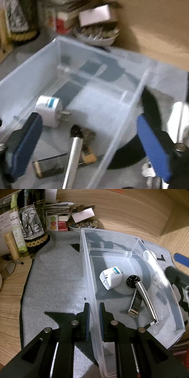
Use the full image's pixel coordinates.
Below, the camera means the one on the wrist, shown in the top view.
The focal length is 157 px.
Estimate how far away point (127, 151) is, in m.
0.20
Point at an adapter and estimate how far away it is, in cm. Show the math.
Position in the image: (50, 111)
Edge pixels: (40, 95), (59, 123)
Apparent span = √((59 − 40)² + (123 − 95)²) = 34 px
Actual span ≈ 4.6 cm
Depth = focal length × actual span / apparent span = 157 × 4.6 / 34 = 21.2 cm
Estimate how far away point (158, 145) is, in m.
0.07
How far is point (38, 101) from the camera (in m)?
0.20
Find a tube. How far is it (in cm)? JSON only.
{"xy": [70, 172], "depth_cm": 15.2}
